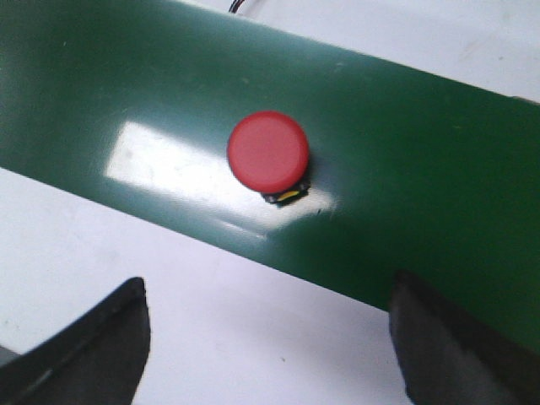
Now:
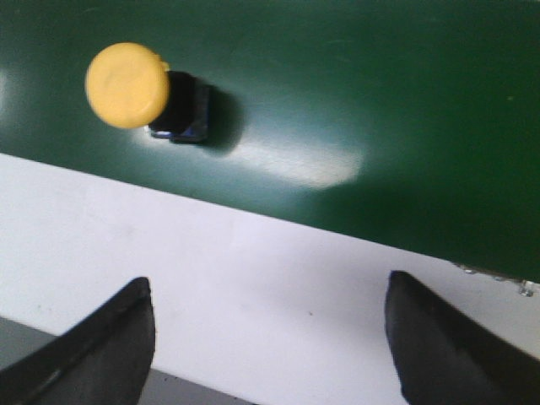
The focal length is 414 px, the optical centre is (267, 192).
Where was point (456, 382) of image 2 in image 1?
on the gripper
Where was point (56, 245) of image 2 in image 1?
[35, 262]
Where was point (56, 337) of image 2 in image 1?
[20, 355]
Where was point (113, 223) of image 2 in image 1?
[98, 246]
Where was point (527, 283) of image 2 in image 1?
hidden
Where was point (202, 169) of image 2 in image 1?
[202, 211]
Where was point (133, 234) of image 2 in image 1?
[117, 260]
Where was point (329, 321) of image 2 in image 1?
[299, 369]
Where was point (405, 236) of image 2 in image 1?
[383, 299]
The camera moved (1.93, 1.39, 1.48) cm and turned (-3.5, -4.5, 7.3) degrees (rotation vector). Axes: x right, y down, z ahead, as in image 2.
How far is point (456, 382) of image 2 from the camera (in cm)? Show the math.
In image 1: it moves with the camera, so can't triangulate
Depth ≈ 7.7 cm
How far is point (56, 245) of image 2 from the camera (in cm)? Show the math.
In image 1: (35, 262)
Lens distortion: small
Corrected for the turn = (35, 262) rotated by (3.5, 4.5, -7.3) degrees = (87, 260)
Disparity in x = 87 − 56 = 31 px
Pixels from centre = 87 − 267 = -180 px
Depth = (focal length × move right − pixels from centre × move ahead) ÷ disparity = (414 × 1.93 − (-180) × 1.48) ÷ 31 = (799.02 − (-266.4)) ÷ 31 = 1065.42 ÷ 31 = 34.4 cm
